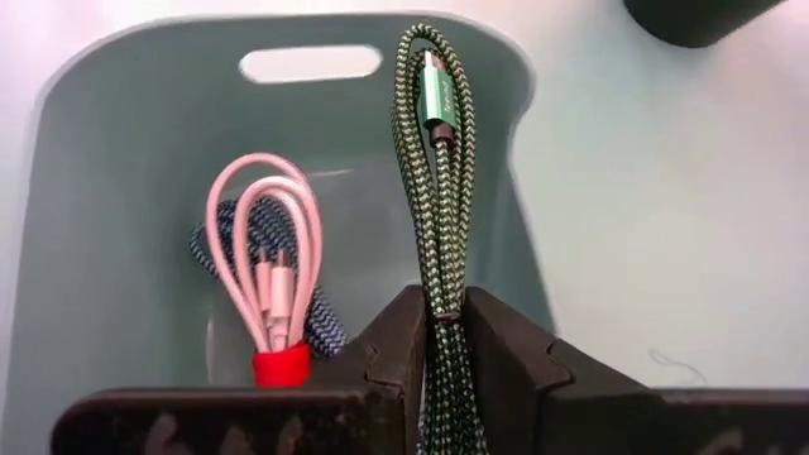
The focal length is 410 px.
1. In the end effector's frame, what displacement reaches the plug at (430, 87) (inches)?
left: 0.2 in, up: 2.1 in, forward: 0.7 in
